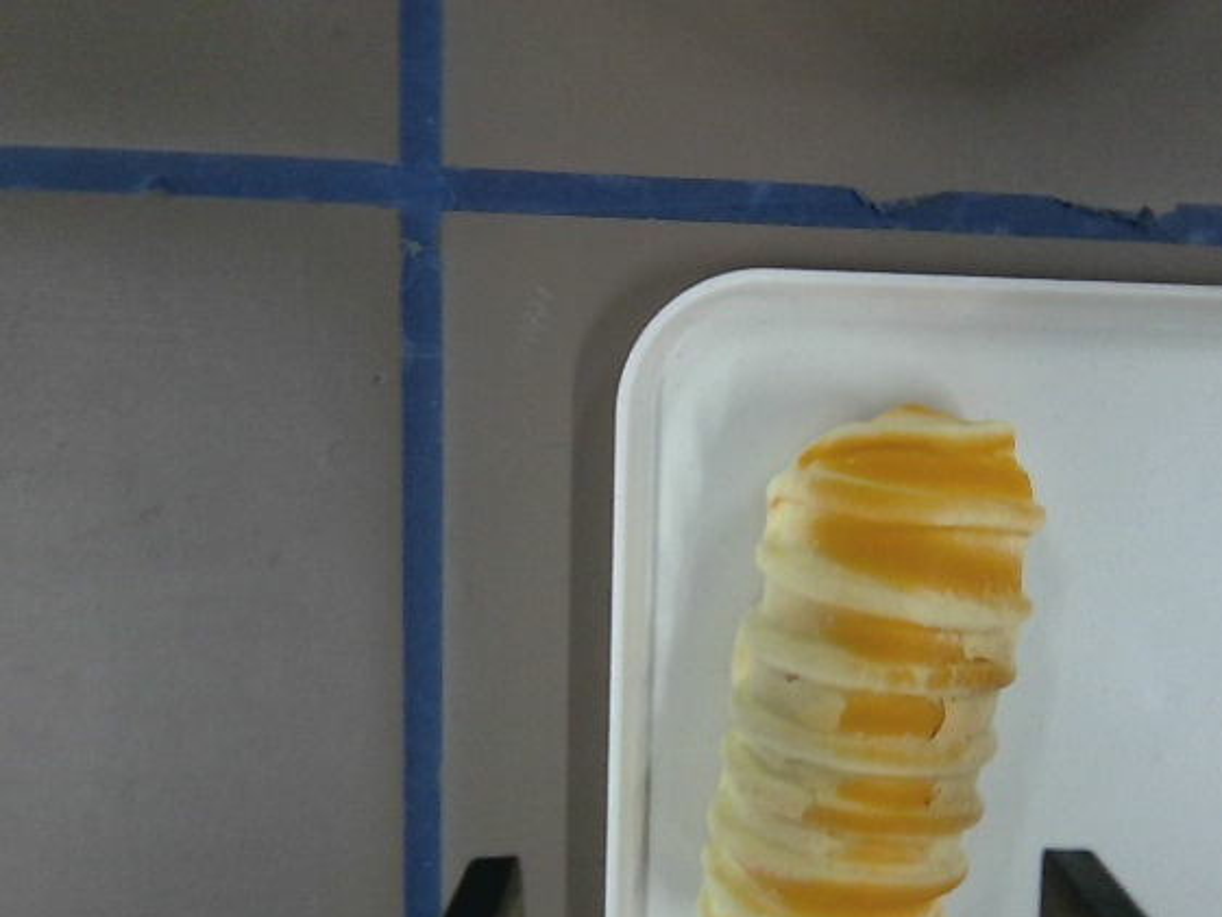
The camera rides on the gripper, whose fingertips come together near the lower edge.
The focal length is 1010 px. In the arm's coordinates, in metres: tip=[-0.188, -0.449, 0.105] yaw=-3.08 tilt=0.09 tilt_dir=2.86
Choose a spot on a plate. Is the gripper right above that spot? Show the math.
Plate: pixel (1199, 708)
Going straight down, the gripper lands at: (723, 713)
Error right in the picture ~ 0.134 m
Error up in the picture ~ -0.013 m
Picture right, in the arm's axes = (cos(yaw), sin(yaw)) = (cos(-3.08), sin(-3.08)) = (-0.998, -0.062)
Picture up, in the arm's axes = (-sin(yaw), cos(yaw)) = (0.062, -0.998)
Move = error right * picture right + error up * picture up = 0.134 * (-0.998, -0.062) + (-0.013) * (0.062, -0.998) = (-0.135, 0.005) m
Goal = tip + move = (-0.188, -0.449) + (-0.135, 0.005) = (-0.323, -0.444) m
Distance to move = sqrt((-0.135)**2 + 0.005**2) = 0.135 m
Lined up (within 0.02 m)? 0.135 >= 0.02, so no
